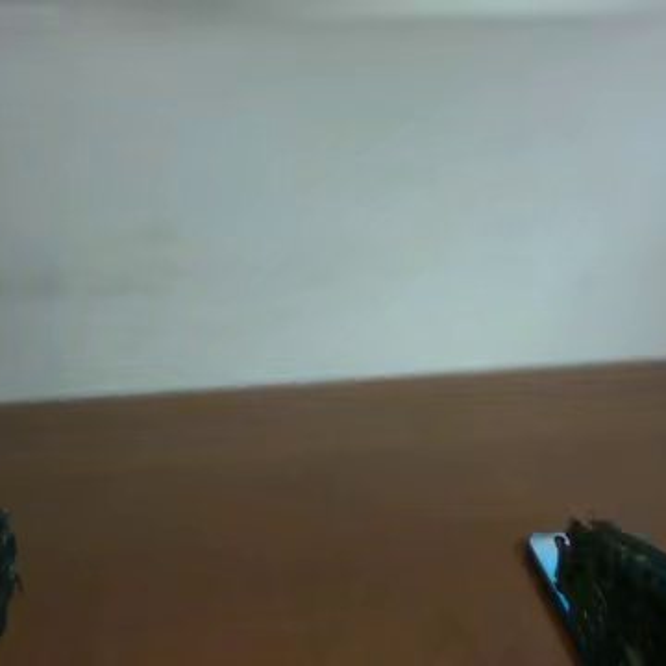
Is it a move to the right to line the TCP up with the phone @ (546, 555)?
Yes
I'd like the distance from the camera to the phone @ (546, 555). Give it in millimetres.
388 millimeters
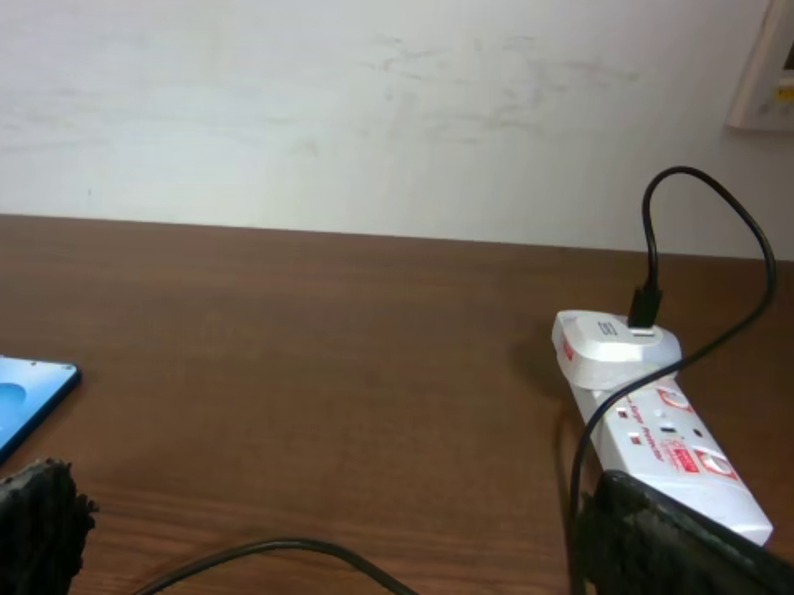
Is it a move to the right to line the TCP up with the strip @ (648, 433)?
Yes
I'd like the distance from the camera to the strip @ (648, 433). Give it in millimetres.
314 millimeters
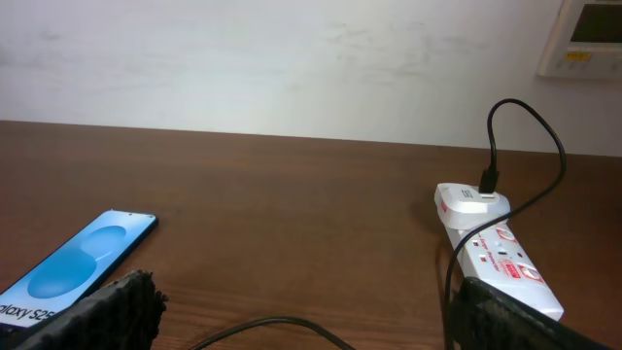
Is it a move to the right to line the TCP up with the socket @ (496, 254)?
Yes
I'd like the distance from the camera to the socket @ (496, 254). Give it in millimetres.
316 millimeters
